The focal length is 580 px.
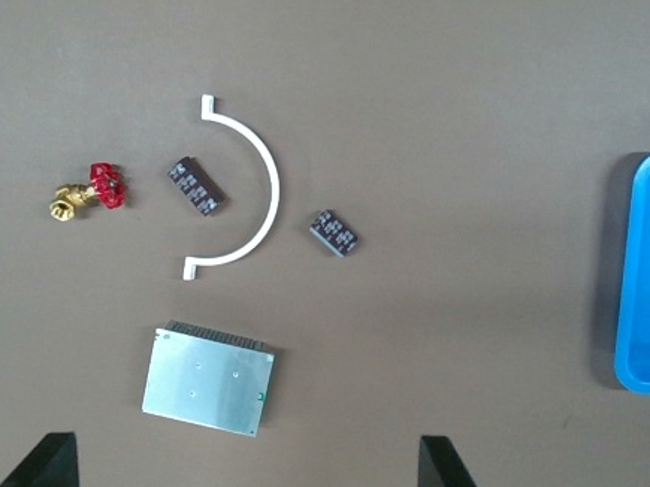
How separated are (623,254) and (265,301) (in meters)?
0.397

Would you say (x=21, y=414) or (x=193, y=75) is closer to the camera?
(x=193, y=75)

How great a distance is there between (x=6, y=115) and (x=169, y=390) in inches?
13.76

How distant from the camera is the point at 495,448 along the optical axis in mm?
682

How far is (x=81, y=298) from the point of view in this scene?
0.639 metres

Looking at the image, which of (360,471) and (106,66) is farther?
(360,471)

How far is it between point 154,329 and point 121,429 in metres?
0.130

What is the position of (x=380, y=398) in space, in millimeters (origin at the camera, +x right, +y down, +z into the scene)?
(62, 177, 668)

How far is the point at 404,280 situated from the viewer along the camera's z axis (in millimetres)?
649

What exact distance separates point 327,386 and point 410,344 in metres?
0.105

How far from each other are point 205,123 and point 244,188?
0.082 metres

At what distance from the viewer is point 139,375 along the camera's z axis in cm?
65.4

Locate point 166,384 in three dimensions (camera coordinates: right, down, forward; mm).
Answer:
(-174, 155, 621)

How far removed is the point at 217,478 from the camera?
675 millimetres

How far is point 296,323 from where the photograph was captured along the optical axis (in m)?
0.652

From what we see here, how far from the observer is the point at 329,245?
2.044ft

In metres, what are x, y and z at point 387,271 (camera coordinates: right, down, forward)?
(0.068, 0.031, 0.647)

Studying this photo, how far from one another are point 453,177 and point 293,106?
0.615 ft

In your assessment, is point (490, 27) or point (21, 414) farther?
point (21, 414)

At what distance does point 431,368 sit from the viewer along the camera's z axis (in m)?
0.665

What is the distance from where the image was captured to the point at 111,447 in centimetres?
66.5
